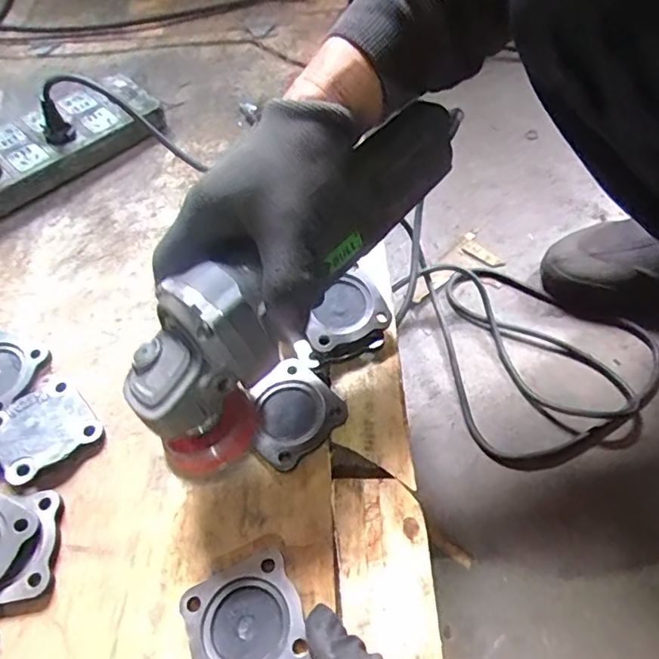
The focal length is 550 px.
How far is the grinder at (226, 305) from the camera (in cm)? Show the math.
Endpoints: (124, 394), (452, 166)
Real span ≈ 24.8 cm
Span in pixels = √((452 − 124)² + (394 − 166)²) = 399 px
Distance = focal length × real span ÷ span in pixels = 550 × 24.8 ÷ 399 = 34.2 cm
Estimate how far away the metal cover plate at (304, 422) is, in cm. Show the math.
Endpoints: (255, 448), (329, 384)
Real span ≈ 7.3 cm
Span in pixels = √((329 − 255)² + (448 − 384)²) = 98 px
Distance = focal length × real span ÷ span in pixels = 550 × 7.3 ÷ 98 = 41.0 cm
